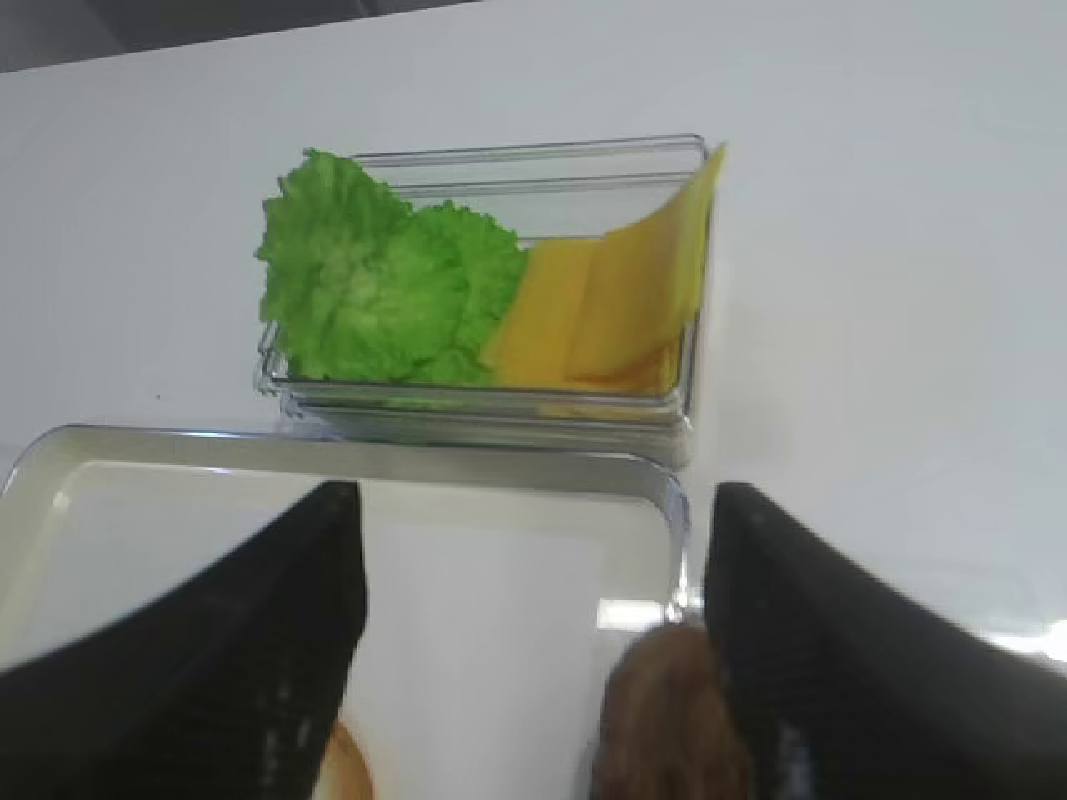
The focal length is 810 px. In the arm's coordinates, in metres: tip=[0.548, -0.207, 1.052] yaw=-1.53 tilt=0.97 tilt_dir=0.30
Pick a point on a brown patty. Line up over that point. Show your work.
Brown patty: pixel (667, 724)
Going straight down, the gripper lands at: (718, 708)
Error right in the image ~ -0.015 m
Error up in the image ~ -0.004 m
Image right, in the arm's axes = (cos(yaw), sin(yaw)) = (cos(-1.53), sin(-1.53)) = (0.041, -0.999)
Image up, in the arm's axes = (-sin(yaw), cos(yaw)) = (0.999, 0.041)
Move = error right * image right + error up * image up = -0.015 * (0.041, -0.999) + (-0.004) * (0.999, 0.041) = (-0.005, 0.015) m
Target = tip + move = (0.548, -0.207) + (-0.005, 0.015) = (0.543, -0.192) m
Distance to move = sqrt((-0.005)**2 + 0.015**2) = 0.016 m
Already lined up (within 0.02 m)? 0.016 < 0.02, so yes
